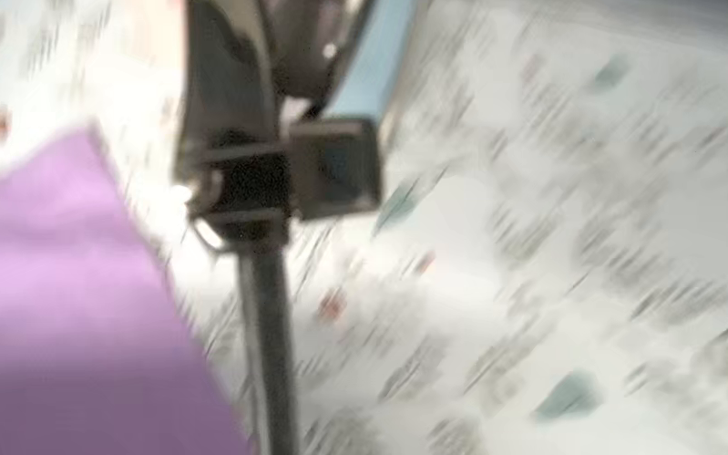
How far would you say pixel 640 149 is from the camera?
349 millimetres

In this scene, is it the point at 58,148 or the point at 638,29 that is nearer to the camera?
the point at 58,148

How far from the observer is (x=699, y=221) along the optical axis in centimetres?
33.7

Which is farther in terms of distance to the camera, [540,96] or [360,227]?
[540,96]

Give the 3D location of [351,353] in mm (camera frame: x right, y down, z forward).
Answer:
(-8, 58, 300)

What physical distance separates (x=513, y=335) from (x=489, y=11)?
0.179 meters

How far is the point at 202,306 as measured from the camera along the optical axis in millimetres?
300

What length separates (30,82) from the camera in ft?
1.123

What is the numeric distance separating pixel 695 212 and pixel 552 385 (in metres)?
0.116

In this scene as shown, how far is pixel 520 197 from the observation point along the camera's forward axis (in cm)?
33.5

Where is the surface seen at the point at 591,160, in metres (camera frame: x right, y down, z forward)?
(0.118, -0.032, 0.345)

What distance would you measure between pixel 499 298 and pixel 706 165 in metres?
0.132

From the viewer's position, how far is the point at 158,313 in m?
0.296

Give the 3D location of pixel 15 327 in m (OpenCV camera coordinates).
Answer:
(-0.177, 0.047, 0.289)

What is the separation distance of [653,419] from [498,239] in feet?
0.347

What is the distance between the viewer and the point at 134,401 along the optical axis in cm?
28.0

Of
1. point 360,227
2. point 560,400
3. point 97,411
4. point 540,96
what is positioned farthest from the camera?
point 540,96

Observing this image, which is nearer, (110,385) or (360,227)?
(110,385)

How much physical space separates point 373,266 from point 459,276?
44mm

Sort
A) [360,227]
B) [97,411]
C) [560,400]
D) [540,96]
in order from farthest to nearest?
[540,96], [360,227], [560,400], [97,411]

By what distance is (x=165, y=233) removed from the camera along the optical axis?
1.027ft

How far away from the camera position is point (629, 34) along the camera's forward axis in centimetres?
37.6

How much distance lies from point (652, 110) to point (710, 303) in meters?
0.101
